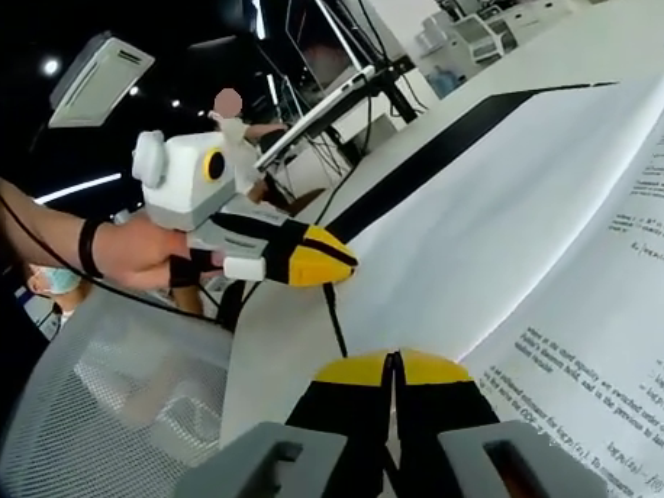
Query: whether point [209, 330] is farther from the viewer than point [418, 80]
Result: No.
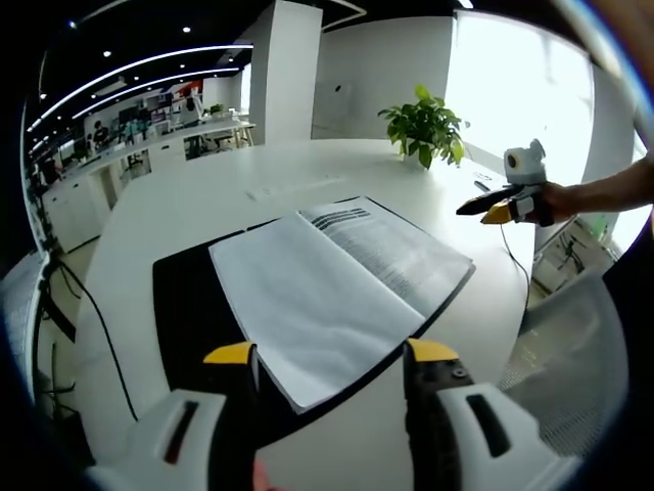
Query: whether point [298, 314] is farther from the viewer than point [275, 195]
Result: No.
